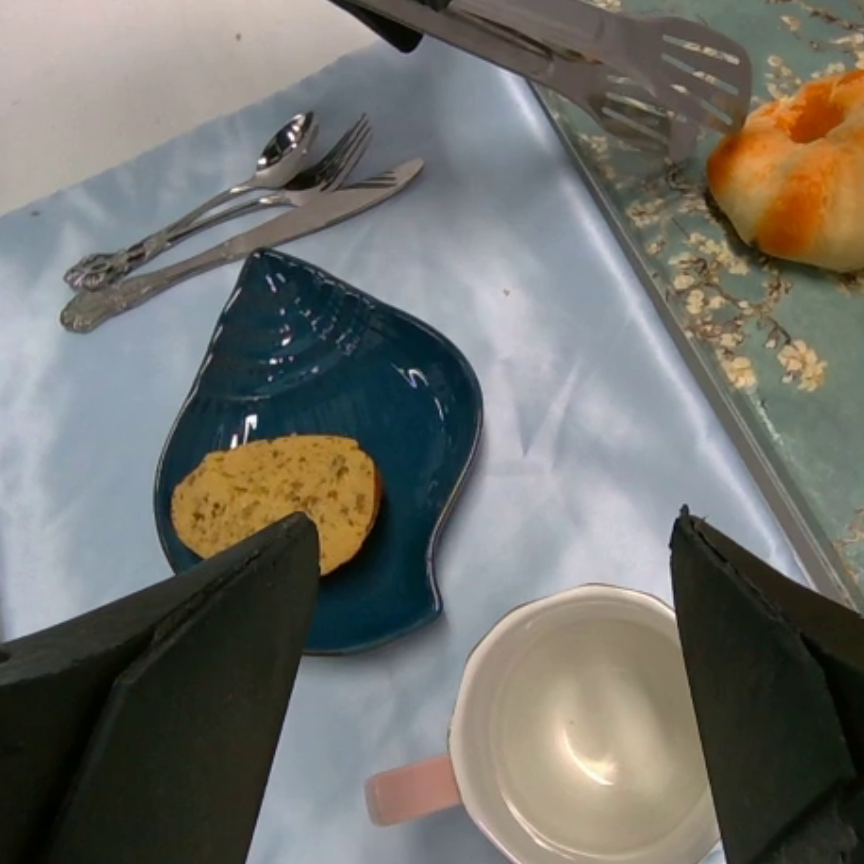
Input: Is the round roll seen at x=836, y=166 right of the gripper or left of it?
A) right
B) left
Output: A)
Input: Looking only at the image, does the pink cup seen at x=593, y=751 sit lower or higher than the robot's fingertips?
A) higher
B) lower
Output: B)
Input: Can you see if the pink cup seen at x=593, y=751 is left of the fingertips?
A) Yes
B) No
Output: B)
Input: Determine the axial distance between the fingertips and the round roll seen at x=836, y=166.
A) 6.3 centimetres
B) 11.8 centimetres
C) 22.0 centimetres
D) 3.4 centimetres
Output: C)
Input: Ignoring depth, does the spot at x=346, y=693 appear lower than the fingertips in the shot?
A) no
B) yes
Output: B)
